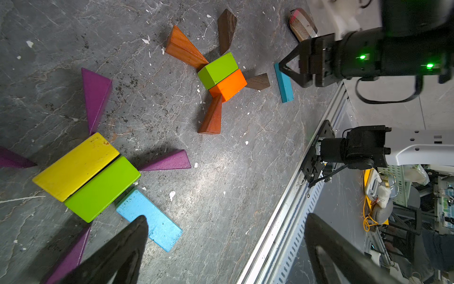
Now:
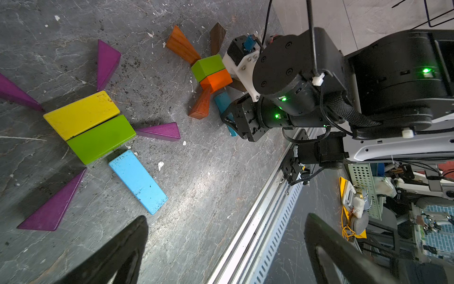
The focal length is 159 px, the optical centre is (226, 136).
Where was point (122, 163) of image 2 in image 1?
[130, 206]
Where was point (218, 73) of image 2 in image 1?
[230, 76]
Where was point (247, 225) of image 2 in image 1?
[266, 237]
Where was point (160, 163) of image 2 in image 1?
[172, 193]
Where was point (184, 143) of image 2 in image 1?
[196, 164]
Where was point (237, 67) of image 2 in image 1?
moved
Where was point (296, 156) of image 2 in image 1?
[318, 154]
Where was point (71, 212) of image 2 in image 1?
hidden
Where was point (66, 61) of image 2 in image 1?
[51, 97]
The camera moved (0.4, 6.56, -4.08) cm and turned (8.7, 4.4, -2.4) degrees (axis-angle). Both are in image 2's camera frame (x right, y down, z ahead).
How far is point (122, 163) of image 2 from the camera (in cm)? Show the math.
Same point in image 1: (130, 206)
Lens distortion: small
Corrected for the turn = (130, 206) rotated by (-8.7, -4.4, 2.4) degrees = (99, 237)
Parallax in y = 237 − 163 = 74 px
Pixels from centre = 237 − 136 = 101 px
Depth = (focal length × move down − pixels from centre × move ahead) ÷ parallax = (159 × 6.56 − 101 × (-4.08)) ÷ 74 = (1043.04 − (-412.08)) ÷ 74 = 1455.12 ÷ 74 = 19.7 cm
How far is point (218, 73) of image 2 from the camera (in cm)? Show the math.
Same point in image 1: (230, 76)
Lens distortion: small, but non-square pixels can throw off triangulation
Depth ≈ 31.2 cm
